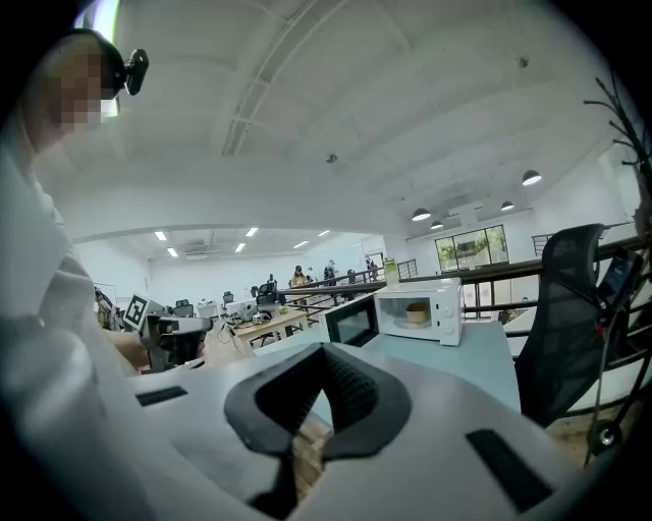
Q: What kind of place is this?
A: A bright, open office or workspace
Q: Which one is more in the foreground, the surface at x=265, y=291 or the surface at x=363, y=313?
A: the surface at x=363, y=313
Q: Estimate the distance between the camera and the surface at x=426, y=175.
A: 3.7 m
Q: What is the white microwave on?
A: The white microwave is on a pale blue-green tabletop.
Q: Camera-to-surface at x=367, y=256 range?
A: 5.8 m
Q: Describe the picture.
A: A wide-angle view from a gripper shows a white microwave with its door open on a table, with a black mesh chair to the right, a person at the left and a large white room behind.
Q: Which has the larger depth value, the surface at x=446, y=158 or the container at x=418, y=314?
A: the surface at x=446, y=158
